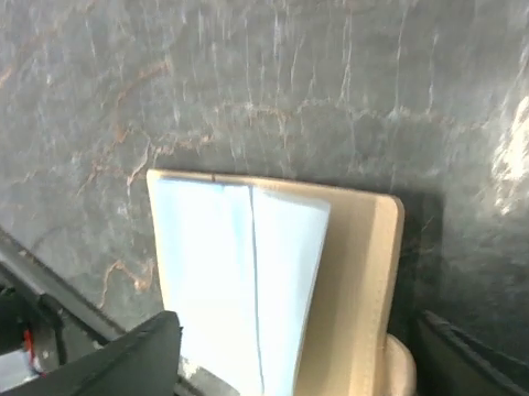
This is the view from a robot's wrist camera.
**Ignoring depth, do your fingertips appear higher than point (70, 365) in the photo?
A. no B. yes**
B. yes

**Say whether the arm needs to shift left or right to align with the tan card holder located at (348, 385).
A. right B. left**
A. right

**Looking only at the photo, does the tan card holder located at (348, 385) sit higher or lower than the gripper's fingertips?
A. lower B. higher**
A. lower

